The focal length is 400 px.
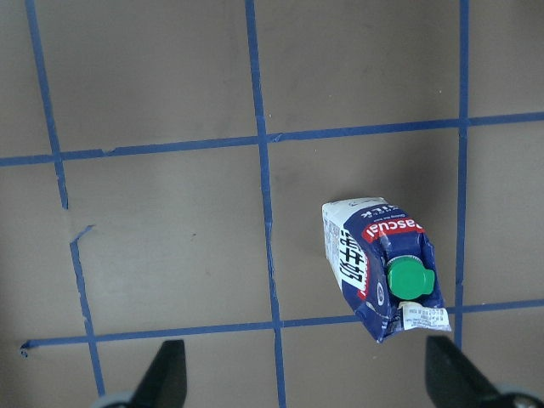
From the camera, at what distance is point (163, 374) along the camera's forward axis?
120 millimetres

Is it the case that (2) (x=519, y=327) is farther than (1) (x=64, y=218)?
Yes

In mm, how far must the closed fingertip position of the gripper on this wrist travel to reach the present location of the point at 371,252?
168

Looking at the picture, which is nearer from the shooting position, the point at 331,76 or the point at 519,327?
the point at 331,76

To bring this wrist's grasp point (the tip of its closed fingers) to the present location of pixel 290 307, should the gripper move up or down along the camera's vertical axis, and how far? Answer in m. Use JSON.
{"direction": "down", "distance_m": 0.076}

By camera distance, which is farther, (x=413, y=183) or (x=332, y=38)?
(x=413, y=183)

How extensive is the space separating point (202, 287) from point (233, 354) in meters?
0.101

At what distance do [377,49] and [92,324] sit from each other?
1.610ft

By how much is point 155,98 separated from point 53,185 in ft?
0.542

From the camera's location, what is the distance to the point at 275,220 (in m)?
0.488

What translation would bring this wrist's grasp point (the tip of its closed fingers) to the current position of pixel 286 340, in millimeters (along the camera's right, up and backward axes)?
(4, -122, -362)

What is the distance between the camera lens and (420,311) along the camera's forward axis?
0.304m

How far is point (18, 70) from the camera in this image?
0.450 metres

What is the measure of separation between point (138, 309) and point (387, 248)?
346 millimetres

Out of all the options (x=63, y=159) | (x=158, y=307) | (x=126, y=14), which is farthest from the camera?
(x=158, y=307)

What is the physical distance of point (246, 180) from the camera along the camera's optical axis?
0.477 meters

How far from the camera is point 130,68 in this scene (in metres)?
0.450

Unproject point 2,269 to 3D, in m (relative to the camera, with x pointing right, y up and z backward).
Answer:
(-0.345, -0.084, -0.500)

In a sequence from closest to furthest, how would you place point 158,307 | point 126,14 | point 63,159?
point 126,14 < point 63,159 < point 158,307

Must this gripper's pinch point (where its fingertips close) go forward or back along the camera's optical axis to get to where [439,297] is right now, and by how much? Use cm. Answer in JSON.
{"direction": "forward", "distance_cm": 14.2}

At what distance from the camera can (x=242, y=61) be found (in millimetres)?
449

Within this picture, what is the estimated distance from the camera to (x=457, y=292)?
509mm

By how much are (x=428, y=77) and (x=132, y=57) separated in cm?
33.9

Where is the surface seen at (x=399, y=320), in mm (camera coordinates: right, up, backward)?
(97, -90, -307)

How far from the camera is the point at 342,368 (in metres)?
0.531

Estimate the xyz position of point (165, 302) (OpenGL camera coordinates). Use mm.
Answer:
(-140, -126, -510)

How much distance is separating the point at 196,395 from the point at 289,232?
0.861ft
